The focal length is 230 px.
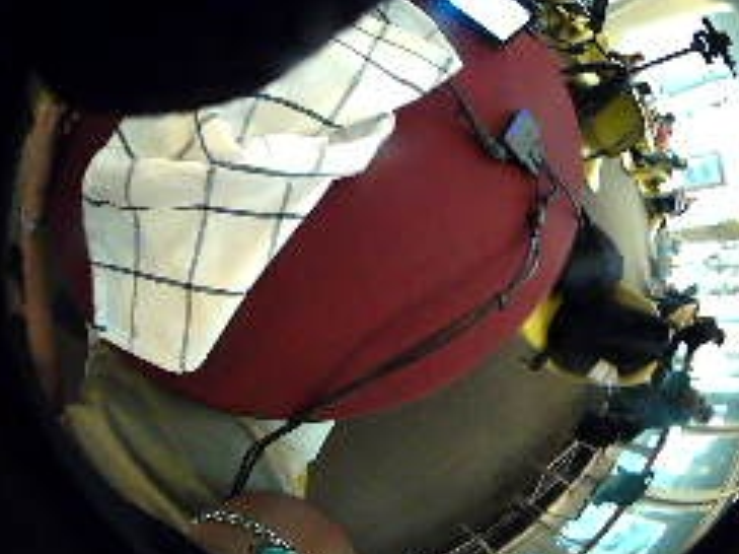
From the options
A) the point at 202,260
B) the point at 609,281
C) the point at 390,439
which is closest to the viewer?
the point at 202,260

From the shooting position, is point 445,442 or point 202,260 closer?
point 202,260

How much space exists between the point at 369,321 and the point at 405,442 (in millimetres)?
1333

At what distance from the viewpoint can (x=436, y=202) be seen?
20.5 cm

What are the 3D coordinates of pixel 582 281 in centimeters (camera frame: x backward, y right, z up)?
(-65.9, 78.4, -4.7)

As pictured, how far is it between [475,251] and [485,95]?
20.0cm

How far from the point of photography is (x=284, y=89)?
0.12 m

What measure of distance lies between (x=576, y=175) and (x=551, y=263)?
0.608 feet

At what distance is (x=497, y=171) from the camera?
0.734ft

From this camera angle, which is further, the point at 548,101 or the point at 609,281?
the point at 609,281

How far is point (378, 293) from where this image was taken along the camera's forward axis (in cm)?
19.5

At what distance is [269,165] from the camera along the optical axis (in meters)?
0.13

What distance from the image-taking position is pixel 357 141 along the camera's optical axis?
14.1cm

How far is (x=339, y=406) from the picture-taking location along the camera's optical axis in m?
0.19

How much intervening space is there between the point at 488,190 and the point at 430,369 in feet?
0.64

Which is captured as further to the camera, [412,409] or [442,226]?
[412,409]

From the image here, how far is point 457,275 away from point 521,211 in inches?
4.95

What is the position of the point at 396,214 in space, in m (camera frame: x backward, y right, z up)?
(-0.195, 0.023, 0.053)

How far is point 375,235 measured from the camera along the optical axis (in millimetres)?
191

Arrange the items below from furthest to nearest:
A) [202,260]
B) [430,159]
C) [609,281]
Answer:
[609,281] > [430,159] > [202,260]

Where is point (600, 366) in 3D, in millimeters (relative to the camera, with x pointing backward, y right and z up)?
(-536, 755, -348)

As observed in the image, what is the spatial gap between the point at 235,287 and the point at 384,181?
0.14 m

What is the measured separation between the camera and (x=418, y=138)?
0.20 metres
